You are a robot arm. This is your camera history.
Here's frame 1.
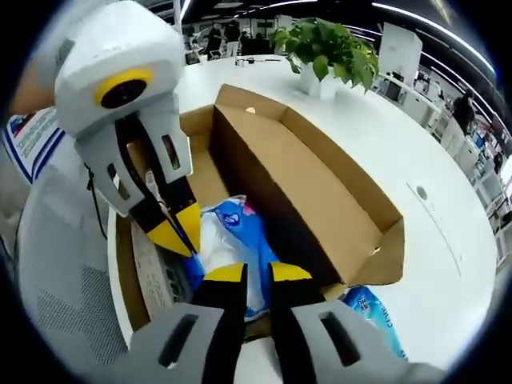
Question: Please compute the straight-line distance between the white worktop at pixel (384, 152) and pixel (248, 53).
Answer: 3042 mm

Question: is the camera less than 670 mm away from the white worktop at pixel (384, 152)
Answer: yes

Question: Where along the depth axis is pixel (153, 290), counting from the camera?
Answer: 104 mm

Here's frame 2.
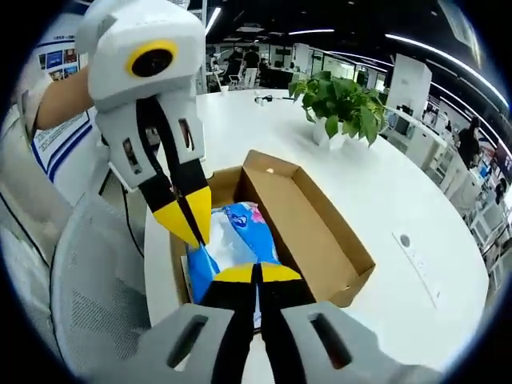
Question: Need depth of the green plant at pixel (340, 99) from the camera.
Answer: 428 mm

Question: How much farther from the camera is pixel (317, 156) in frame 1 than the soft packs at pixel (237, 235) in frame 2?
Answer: 119 mm

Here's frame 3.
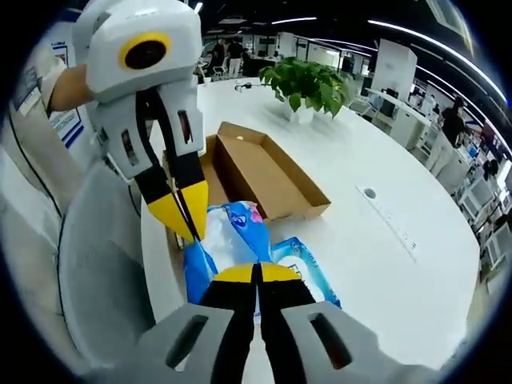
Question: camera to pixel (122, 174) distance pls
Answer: 89 mm

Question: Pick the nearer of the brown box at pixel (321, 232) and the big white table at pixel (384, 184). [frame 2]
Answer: the brown box

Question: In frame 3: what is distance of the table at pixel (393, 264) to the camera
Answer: 263 mm

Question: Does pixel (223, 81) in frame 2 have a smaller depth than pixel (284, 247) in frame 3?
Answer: no

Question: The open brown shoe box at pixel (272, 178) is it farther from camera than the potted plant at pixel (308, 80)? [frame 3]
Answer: no

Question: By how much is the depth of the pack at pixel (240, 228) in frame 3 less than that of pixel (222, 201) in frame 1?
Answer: 81 mm

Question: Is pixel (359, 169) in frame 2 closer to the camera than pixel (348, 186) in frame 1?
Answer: no

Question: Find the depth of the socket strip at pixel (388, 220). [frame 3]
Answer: 347 mm

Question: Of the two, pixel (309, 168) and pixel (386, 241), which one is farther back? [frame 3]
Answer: pixel (309, 168)

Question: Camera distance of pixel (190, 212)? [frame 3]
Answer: 118 mm

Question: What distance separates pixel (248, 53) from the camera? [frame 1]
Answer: 2252 mm

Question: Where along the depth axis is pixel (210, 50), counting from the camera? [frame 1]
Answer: 3648 mm

